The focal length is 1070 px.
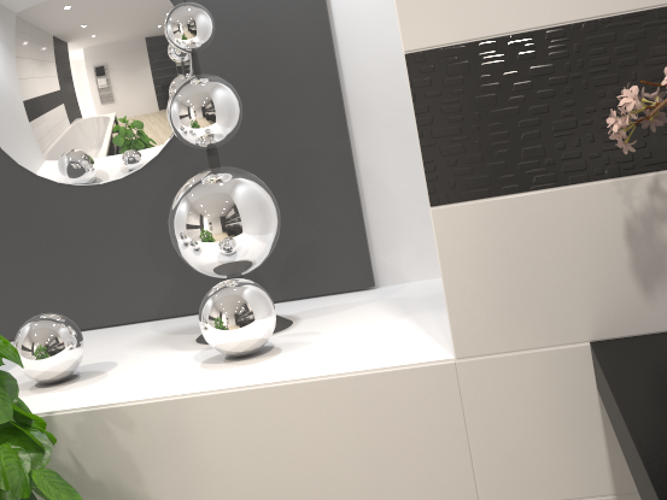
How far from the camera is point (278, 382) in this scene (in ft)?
6.58

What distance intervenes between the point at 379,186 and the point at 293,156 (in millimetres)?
235

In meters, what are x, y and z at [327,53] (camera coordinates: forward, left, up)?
(2.71, 0.02, 0.50)

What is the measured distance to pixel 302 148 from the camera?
2757 millimetres

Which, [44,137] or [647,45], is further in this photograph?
[44,137]

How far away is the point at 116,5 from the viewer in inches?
107

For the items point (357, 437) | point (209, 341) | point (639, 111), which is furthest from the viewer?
point (209, 341)

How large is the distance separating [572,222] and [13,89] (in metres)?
1.60

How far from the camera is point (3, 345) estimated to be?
1872 millimetres

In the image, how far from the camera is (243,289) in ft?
7.25

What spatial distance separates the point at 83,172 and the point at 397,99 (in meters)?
0.86

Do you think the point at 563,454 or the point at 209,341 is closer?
the point at 563,454

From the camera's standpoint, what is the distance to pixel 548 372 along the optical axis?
6.34 feet

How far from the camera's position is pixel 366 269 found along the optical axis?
9.13 ft

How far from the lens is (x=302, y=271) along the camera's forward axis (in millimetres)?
2807

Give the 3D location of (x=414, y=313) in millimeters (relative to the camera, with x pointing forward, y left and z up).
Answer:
(2401, -179, -141)

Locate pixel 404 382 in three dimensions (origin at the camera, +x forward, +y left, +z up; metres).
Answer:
(1.97, -0.13, -0.24)

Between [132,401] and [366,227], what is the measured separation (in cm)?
95

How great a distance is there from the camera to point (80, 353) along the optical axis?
2.30 metres

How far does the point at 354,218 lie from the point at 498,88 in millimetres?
954

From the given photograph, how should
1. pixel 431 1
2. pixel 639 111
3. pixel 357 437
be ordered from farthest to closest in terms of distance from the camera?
pixel 357 437 → pixel 431 1 → pixel 639 111

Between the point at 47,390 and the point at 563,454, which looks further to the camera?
the point at 47,390

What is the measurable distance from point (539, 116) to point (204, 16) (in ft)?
2.94
